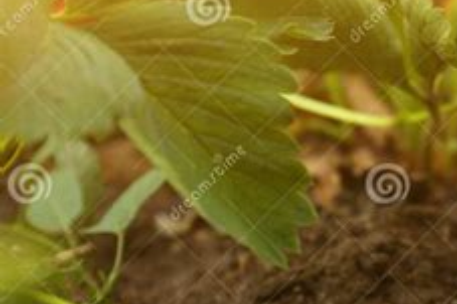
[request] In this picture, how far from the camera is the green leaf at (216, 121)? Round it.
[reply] 57 centimeters
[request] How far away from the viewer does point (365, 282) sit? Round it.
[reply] 65 centimeters
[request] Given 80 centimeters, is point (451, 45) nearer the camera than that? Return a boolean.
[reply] true
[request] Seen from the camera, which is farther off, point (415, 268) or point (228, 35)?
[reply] point (415, 268)
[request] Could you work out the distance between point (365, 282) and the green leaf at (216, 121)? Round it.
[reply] 10 centimeters
